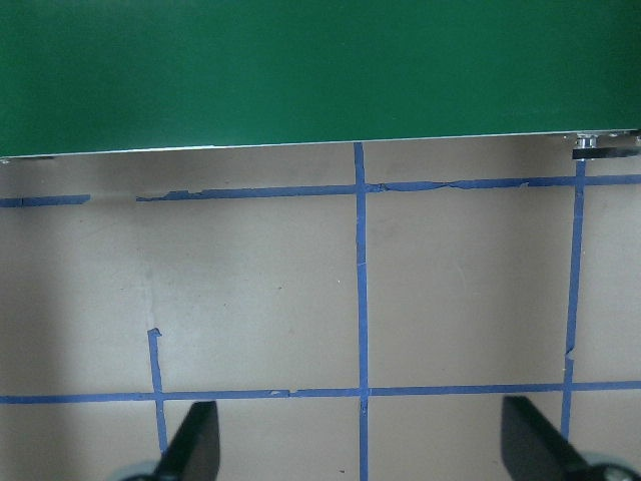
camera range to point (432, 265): 20.7 inches.
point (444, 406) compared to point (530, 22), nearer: Point (530, 22).
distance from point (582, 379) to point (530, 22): 15.7 inches.
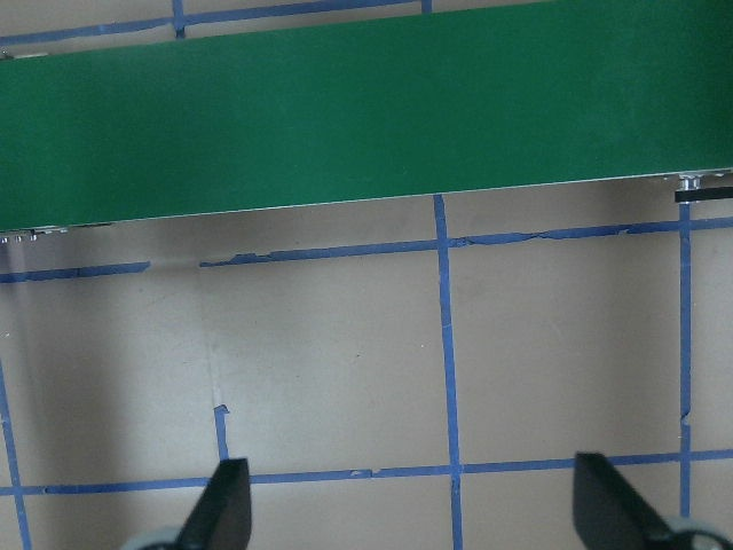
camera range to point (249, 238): 21.4 inches.
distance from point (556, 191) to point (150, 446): 19.9 inches.
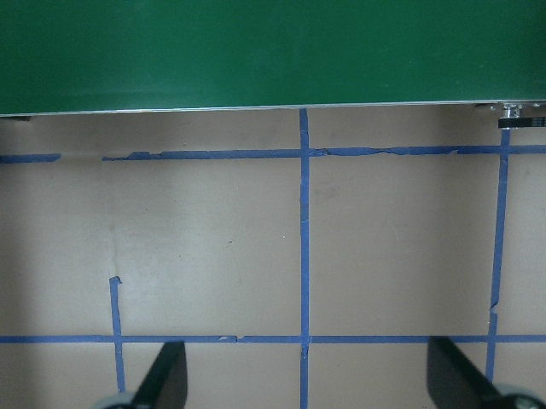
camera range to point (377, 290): 19.8 inches.
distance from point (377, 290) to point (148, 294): 11.7 inches.
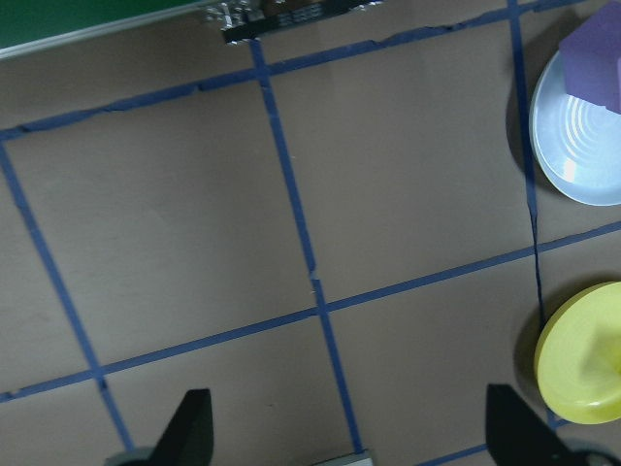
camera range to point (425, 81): 16.8 inches.
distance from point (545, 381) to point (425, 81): 14.7 inches.
